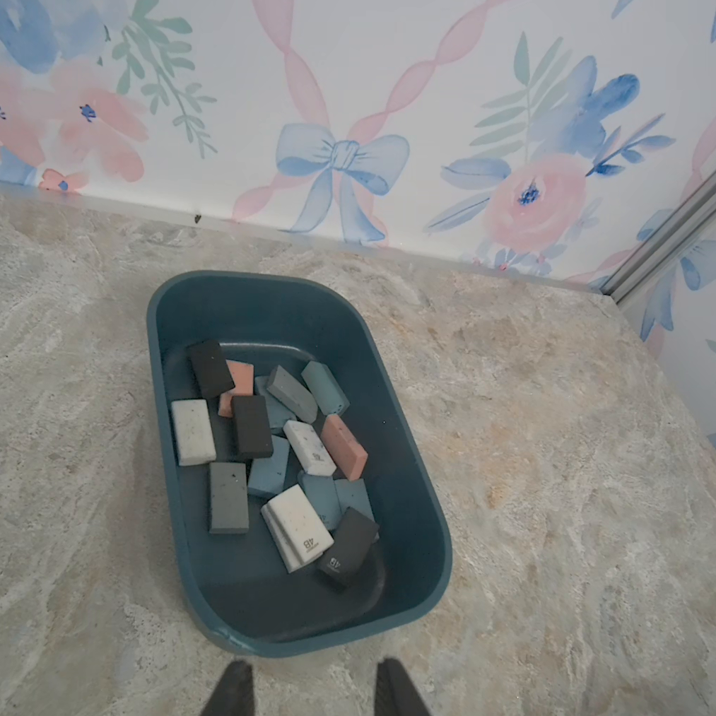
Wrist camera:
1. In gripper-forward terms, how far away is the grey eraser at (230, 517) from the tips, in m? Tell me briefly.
Something like 0.181 m.
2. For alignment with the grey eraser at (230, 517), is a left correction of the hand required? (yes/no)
Yes.
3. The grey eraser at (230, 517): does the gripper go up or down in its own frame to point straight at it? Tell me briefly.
Shift down.
